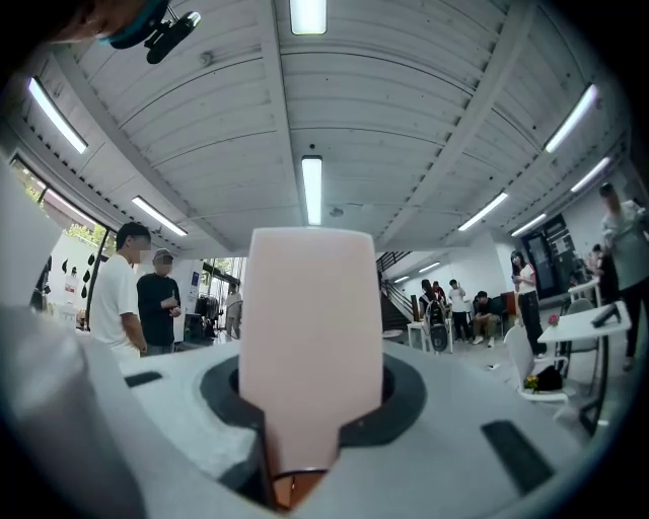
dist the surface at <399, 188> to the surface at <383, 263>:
441 cm
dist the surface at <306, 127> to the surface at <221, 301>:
625 cm
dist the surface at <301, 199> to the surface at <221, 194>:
124 cm
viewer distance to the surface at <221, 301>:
538 cm
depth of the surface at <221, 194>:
203 cm
